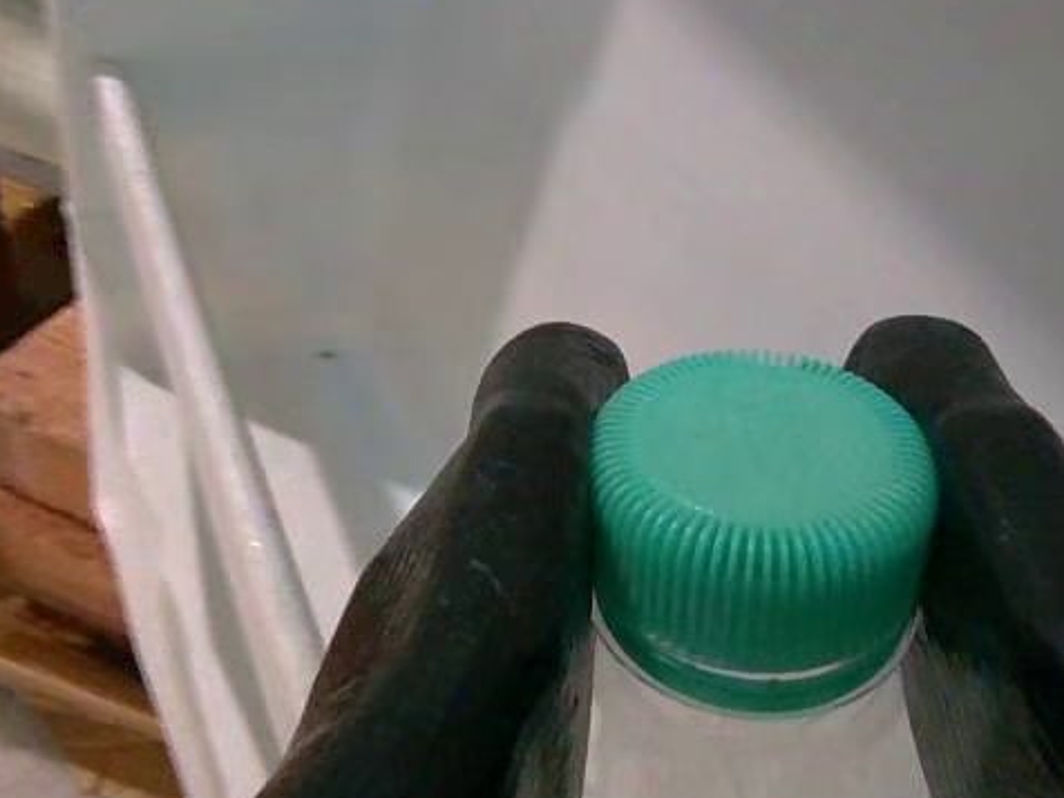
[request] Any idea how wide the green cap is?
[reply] I'd say 2.6 centimeters.
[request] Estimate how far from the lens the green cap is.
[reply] It's roughly 7.0 centimeters from the lens.
